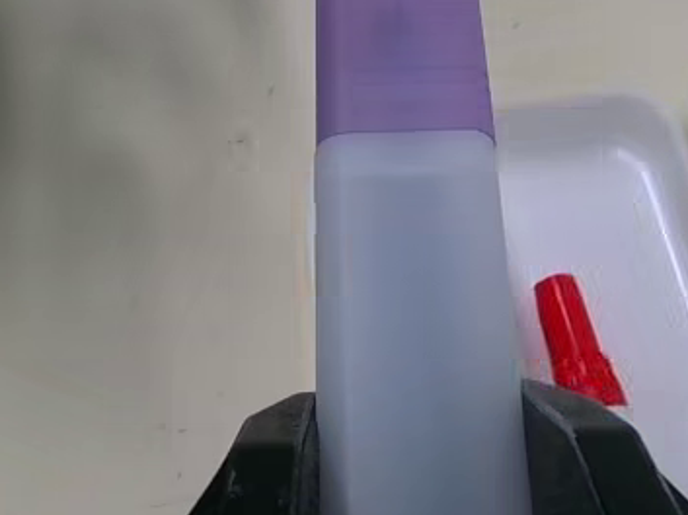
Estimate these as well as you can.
Prompt: Give a pixel on the pale purple-capped marker, and its distance along the optical axis in centimeters.
Response: (410,350), 8.9 centimetres

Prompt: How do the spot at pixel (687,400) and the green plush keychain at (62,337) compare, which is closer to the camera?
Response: I don't see any green plush keychain in this image.

Prompt: Looking at this photo, what's the depth of the red-capped marker at (577,342)?
Response: 16.8 centimetres

Prompt: Distance from the spot at pixel (544,346) to the spot at pixel (90,389)?
Response: 10.6 centimetres

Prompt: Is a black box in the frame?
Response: No

Prompt: what is distance of the spot at pixel (651,250) to the camera
Response: 18.7 centimetres

